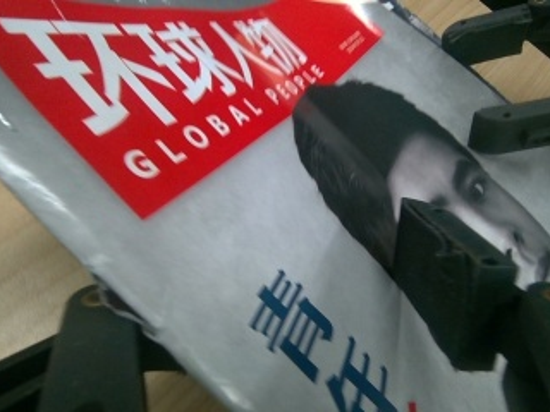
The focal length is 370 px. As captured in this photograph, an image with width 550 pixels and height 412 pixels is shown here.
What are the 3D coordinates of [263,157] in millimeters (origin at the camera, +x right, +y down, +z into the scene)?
(-3, -13, 97)

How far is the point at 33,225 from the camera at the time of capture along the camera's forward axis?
5.10 inches

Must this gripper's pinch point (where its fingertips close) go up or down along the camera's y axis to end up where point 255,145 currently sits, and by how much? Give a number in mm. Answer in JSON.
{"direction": "up", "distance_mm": 24}

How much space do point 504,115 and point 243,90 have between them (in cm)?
11.6

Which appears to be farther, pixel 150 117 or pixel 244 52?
pixel 244 52

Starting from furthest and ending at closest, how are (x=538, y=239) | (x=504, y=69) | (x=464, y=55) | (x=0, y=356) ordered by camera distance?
1. (x=504, y=69)
2. (x=464, y=55)
3. (x=538, y=239)
4. (x=0, y=356)

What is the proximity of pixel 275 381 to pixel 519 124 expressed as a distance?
5.87 inches

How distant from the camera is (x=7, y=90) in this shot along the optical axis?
0.062 m

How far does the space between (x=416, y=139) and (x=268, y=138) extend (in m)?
0.084

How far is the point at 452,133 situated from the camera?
6.79 inches

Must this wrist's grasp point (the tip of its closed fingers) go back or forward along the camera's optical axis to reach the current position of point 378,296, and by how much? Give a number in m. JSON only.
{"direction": "back", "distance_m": 0.020}

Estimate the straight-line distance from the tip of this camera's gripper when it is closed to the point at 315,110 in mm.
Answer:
48

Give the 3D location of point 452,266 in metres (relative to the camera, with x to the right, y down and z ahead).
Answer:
(0.035, 0.012, 0.075)

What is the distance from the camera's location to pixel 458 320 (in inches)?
2.85

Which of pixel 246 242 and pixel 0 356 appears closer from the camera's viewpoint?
pixel 246 242

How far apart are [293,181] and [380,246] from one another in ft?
0.099

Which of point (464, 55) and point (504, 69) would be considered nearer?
point (464, 55)

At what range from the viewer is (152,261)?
0.066 meters

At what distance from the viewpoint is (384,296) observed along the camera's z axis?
9.5cm

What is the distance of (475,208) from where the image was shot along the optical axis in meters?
0.141

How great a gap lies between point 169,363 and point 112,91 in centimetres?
5.5

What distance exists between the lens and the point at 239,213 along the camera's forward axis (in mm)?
83

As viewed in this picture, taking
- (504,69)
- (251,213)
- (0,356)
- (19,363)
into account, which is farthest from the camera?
(504,69)

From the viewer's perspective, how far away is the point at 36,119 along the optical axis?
0.063 meters

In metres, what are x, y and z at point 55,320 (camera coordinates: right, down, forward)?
(-0.072, 0.037, 0.119)

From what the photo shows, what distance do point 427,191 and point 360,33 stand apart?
0.314 feet

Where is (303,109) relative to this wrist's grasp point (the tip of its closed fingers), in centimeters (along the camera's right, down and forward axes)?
(0.3, -4.1, 1.6)
